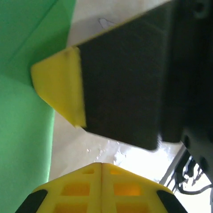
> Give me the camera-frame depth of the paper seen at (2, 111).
3.3 in
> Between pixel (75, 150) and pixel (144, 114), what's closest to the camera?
pixel (144, 114)
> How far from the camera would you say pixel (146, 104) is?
2.7 in
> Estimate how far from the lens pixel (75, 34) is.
4.3 in
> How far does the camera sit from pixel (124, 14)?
5.5 in
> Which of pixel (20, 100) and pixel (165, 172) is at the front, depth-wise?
pixel (20, 100)
